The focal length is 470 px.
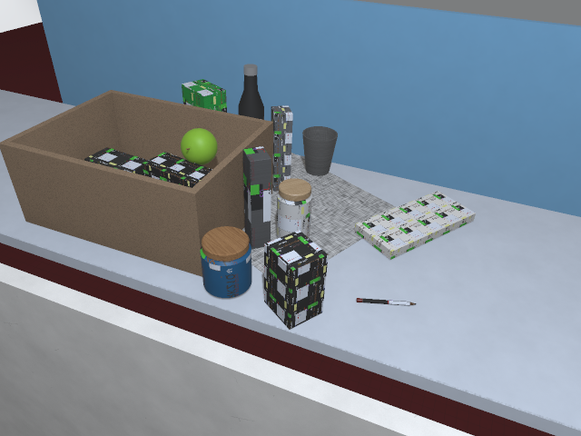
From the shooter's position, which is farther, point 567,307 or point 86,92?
point 86,92

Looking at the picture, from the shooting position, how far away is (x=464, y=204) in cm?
103.3

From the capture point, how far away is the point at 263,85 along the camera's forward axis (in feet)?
4.62

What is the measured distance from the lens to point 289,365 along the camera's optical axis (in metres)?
1.68

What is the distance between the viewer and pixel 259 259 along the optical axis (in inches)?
33.75

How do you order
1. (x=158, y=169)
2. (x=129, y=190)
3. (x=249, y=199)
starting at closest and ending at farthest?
(x=129, y=190), (x=249, y=199), (x=158, y=169)

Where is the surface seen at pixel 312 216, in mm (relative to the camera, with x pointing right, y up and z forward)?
(46, 3, 975)

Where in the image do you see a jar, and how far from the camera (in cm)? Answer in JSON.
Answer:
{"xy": [293, 207], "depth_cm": 84.0}

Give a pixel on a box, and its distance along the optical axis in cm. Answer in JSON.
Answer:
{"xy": [281, 143], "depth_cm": 98.6}

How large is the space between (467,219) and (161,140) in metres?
0.69

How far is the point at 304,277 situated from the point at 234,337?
1.18 metres

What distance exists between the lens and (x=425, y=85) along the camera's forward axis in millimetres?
1229

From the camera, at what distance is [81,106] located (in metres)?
0.97

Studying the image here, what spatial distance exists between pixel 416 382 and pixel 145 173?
0.63 metres

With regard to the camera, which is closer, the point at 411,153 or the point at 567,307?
the point at 567,307

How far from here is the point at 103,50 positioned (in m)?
1.57

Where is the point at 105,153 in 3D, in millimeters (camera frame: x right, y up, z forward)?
(-398, 138, 1012)

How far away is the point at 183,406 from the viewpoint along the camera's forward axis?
17.93 inches

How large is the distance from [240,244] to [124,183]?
0.704 ft

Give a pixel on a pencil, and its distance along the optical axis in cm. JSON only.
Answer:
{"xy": [384, 302], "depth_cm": 77.2}
